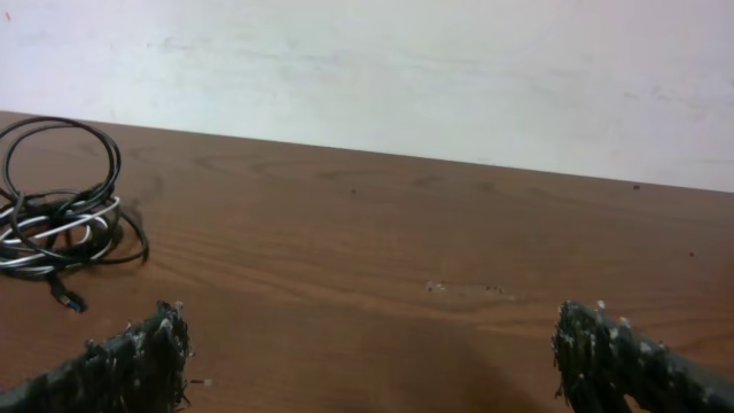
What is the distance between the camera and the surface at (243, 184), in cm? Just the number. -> 49.7
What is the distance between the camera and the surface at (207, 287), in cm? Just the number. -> 33.3
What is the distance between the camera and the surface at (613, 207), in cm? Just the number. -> 50.6
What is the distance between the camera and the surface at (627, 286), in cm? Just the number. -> 36.9
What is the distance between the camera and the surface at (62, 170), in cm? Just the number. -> 50.2
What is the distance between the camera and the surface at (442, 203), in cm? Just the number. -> 48.3
